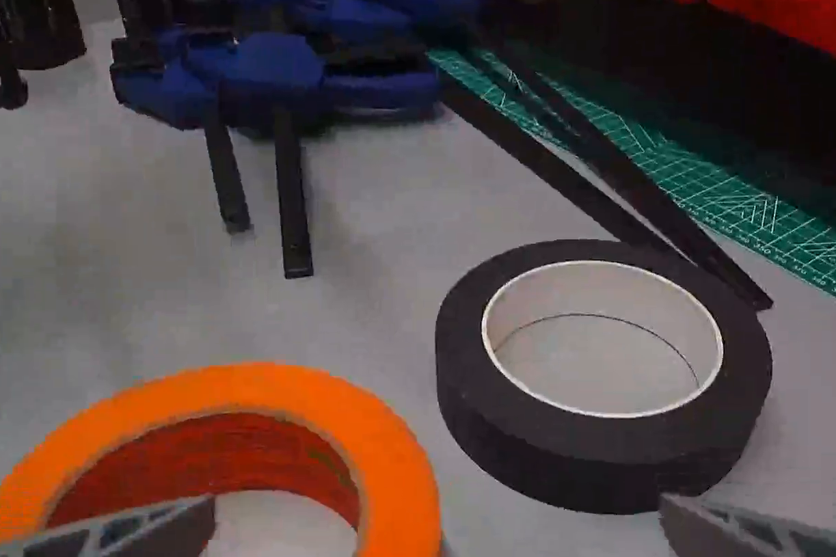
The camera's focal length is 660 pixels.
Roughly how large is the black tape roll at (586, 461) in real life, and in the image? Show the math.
Real size ~ 10.2 cm
Edge pixels: (435, 340), (758, 412)
Size in pixels = sqrt((758 - 435)**2 + (412 - 340)**2) = 331 px
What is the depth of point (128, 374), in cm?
25.1
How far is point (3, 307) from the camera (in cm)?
28.9
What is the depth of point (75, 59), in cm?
56.6
